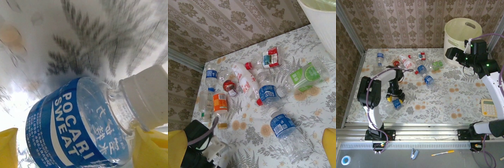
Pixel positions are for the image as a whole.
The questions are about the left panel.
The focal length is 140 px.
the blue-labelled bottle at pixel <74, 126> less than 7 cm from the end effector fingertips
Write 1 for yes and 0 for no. 1
